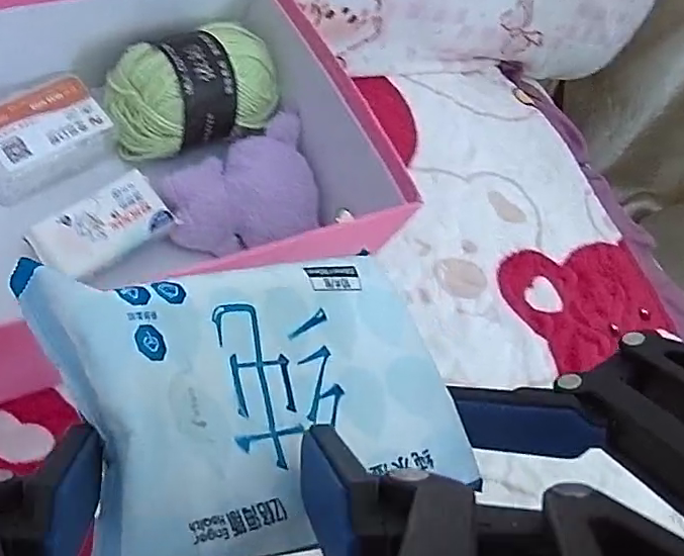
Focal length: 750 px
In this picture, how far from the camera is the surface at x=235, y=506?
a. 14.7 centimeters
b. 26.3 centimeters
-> a.
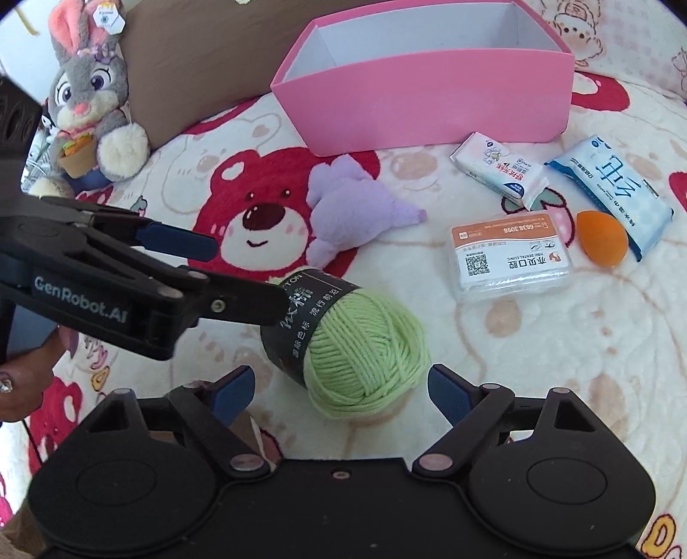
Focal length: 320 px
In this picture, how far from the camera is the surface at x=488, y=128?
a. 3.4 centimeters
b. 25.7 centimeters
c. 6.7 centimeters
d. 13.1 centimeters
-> b.
